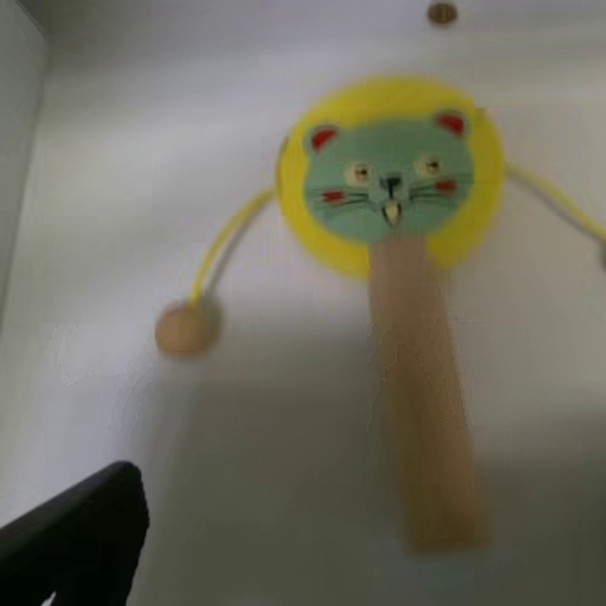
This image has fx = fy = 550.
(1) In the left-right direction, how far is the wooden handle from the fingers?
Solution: 1.1 cm to the right.
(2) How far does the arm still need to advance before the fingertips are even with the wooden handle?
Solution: 1.8 cm.
